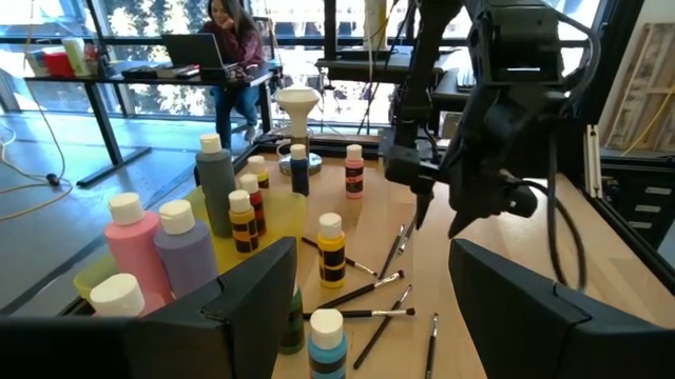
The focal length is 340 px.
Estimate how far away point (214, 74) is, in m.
2.038
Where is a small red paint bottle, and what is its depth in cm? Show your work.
Position in the image: (249, 178)
Endpoints: (247, 173), (261, 235)
Size in the image = sqrt((261 - 247)^2 + (235 - 173)^2) = 64 px
Actual size ≈ 10.1 cm
Distance from the camera = focal length * actual size / size in the image = 340 * 10.1 / 64 = 53.7 cm
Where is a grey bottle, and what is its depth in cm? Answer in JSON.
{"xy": [214, 157], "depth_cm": 48.4}
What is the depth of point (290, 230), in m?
0.483
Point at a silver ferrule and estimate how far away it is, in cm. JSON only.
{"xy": [394, 277], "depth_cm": 46.1}
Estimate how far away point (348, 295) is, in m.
0.431
